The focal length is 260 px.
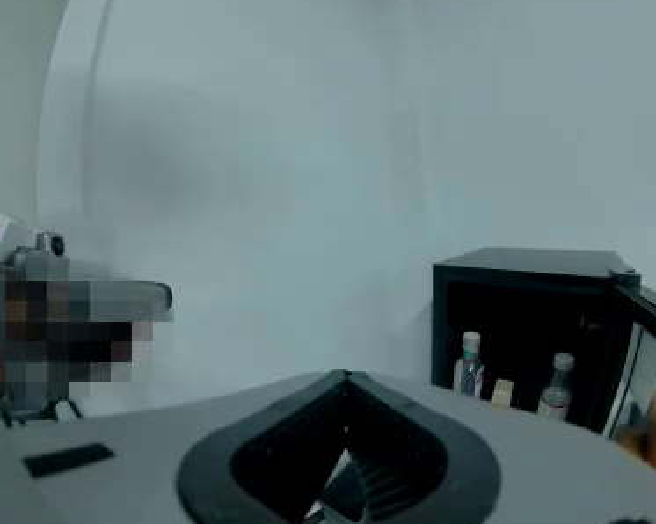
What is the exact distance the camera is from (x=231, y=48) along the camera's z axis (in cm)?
55.0

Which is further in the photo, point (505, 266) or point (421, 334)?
point (421, 334)

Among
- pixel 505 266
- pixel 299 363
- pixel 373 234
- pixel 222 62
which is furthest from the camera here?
pixel 373 234

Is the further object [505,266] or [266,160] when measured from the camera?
[266,160]

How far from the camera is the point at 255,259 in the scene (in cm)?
66.0

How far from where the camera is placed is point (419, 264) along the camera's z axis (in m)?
0.895

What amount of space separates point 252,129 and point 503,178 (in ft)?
2.357

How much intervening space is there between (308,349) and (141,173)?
62.5 cm

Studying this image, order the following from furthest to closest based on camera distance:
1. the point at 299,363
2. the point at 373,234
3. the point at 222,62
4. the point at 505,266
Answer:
the point at 373,234, the point at 299,363, the point at 222,62, the point at 505,266

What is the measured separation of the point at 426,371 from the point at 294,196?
2.599 ft

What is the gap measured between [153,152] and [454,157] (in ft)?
2.743

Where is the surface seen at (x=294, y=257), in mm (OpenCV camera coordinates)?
(-92, -12, 726)

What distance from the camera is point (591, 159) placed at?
1.513ft

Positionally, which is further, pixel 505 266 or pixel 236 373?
pixel 236 373

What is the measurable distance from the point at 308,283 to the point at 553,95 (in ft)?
2.870

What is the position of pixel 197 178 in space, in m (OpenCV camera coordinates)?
(-0.296, -0.185, 0.556)

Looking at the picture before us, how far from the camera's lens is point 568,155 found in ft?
1.662

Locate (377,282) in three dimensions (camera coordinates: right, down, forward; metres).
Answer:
(0.175, 0.073, 0.936)

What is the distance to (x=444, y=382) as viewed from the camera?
1.886 feet

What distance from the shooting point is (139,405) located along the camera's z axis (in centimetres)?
50.5

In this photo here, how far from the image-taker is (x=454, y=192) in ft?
2.586

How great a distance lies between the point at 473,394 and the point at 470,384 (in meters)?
0.029

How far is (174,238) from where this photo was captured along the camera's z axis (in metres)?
0.541
